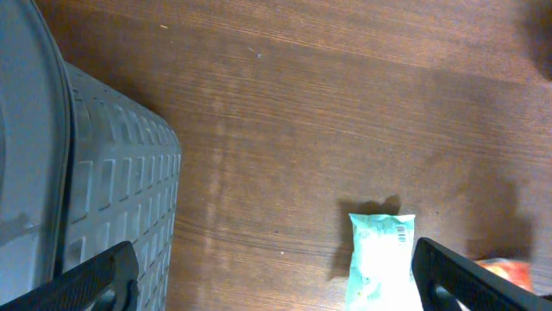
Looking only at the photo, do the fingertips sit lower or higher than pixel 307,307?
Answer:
higher
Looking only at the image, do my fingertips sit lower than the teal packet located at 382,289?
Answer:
no
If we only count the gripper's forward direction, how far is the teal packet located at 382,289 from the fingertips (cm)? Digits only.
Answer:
16.3
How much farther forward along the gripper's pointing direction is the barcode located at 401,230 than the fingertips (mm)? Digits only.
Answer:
194
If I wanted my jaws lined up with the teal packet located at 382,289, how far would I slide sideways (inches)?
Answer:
5.1 to the right
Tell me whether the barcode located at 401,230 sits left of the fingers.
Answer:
no
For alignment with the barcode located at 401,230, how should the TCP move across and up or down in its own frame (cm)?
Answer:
15.1 to the right, then 15.8 down
